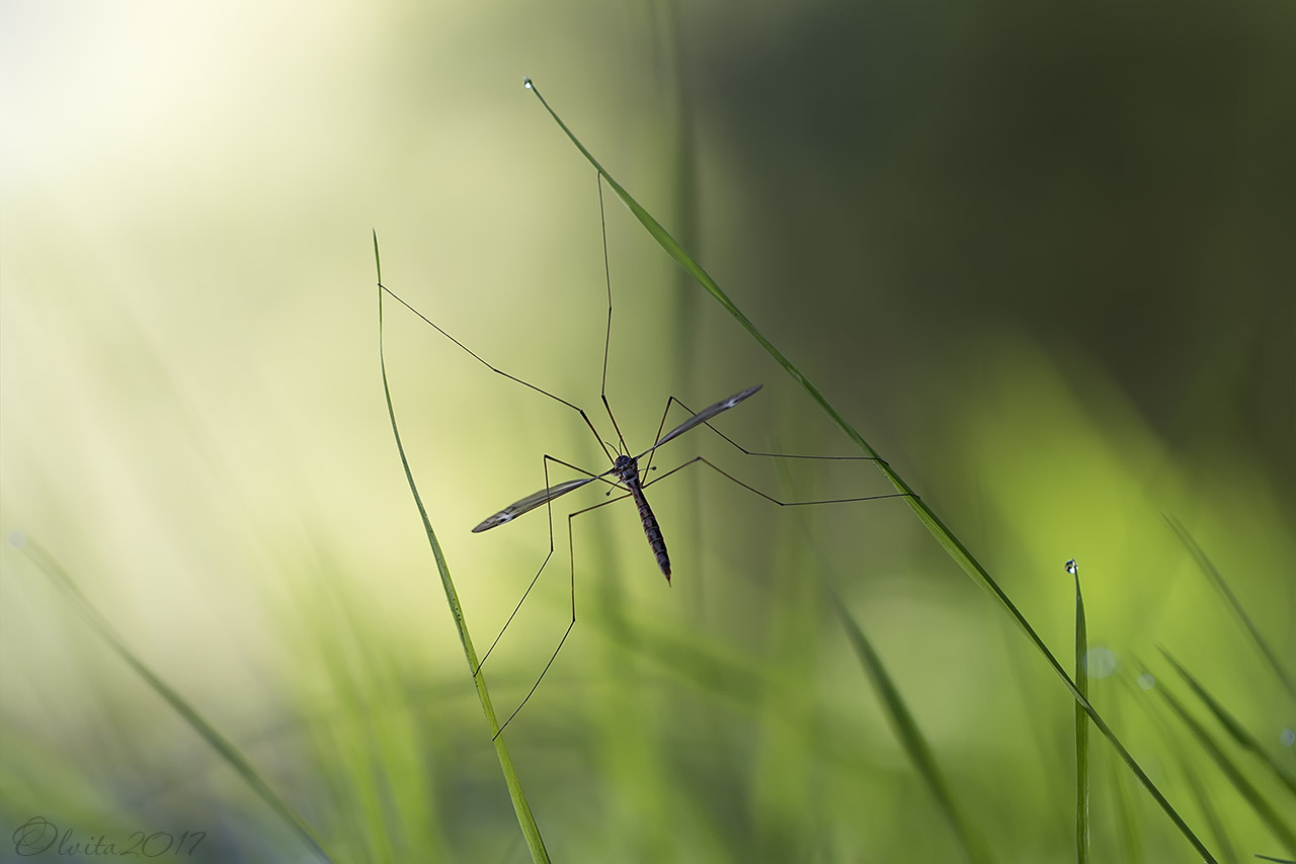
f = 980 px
**How much distance separates the camera from the crane fly at x=619, y=470?**
~4.4 inches.

